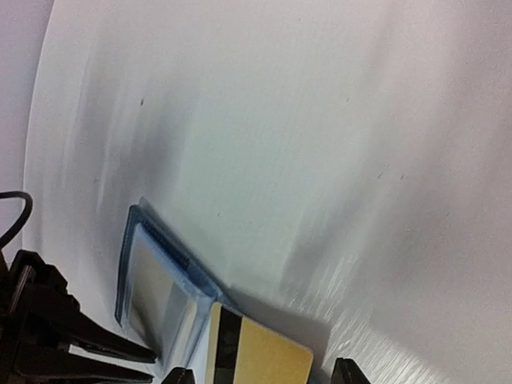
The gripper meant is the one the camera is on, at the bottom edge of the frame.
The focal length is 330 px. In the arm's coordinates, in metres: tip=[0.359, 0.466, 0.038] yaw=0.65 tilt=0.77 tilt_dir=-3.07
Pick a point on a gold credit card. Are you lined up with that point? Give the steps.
Gold credit card: pixel (258, 370)
Spot straight below the gripper: (304, 348)
Offset right in the image ≈ -0.022 m
Offset up in the image ≈ -0.017 m
Image right, in the arm's axes = (cos(yaw), sin(yaw)) = (cos(0.65), sin(0.65)) = (0.796, 0.605)
Image up, in the arm's axes = (-sin(yaw), cos(yaw)) = (-0.605, 0.796)
Move = offset right · image right + offset up · image up = -0.022 · (0.796, 0.605) + (-0.017) · (-0.605, 0.796) = (-0.007, -0.027) m
New position = tip + move = (0.359, 0.466) + (-0.007, -0.027) = (0.352, 0.439) m
Distance to move = √((-0.007)² + (-0.027)²) = 0.028 m
Lined up (within 0.02 m)? 0.028 ≥ 0.02, so no
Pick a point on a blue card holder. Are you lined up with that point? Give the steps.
Blue card holder: pixel (145, 228)
Spot straight below the gripper: (304, 348)
Offset right in the image ≈ -0.106 m
Offset up in the image ≈ 0.039 m
Image right, in the arm's axes = (cos(yaw), sin(yaw)) = (cos(0.65), sin(0.65)) = (0.796, 0.605)
Image up, in the arm's axes = (-sin(yaw), cos(yaw)) = (-0.605, 0.796)
Move = offset right · image right + offset up · image up = -0.106 · (0.796, 0.605) + 0.039 · (-0.605, 0.796) = (-0.108, -0.033) m
New position = tip + move = (0.359, 0.466) + (-0.108, -0.033) = (0.251, 0.433) m
Distance to move = √((-0.108)² + (-0.033)²) = 0.113 m
Lined up (within 0.02 m)? 0.113 ≥ 0.02, so no
